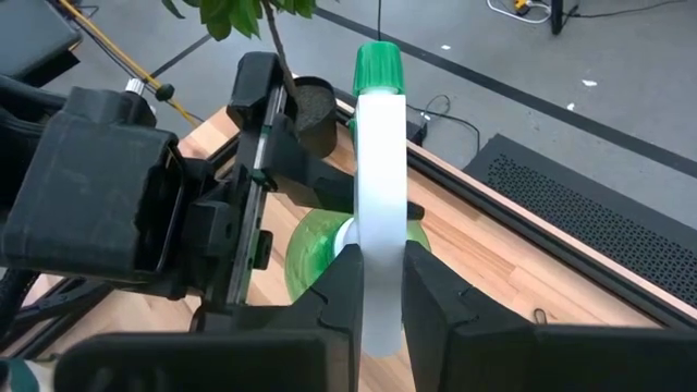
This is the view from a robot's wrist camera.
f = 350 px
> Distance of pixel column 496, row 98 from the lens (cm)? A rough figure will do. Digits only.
166
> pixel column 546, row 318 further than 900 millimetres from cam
no
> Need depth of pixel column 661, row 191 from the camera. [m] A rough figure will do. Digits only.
1.28
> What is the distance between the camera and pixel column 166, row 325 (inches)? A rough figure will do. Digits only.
20
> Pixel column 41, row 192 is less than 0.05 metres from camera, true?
no
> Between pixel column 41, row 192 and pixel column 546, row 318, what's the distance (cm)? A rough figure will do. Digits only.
48
